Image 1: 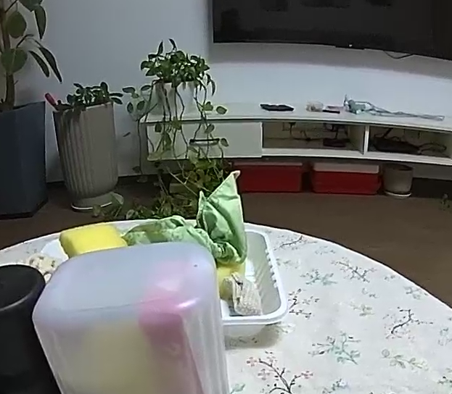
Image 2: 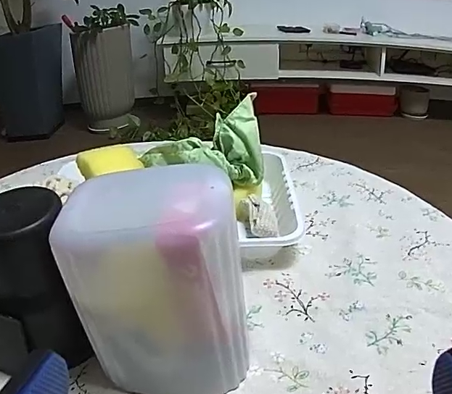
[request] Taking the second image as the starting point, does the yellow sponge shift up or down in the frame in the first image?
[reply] down
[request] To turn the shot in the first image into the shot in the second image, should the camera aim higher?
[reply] no
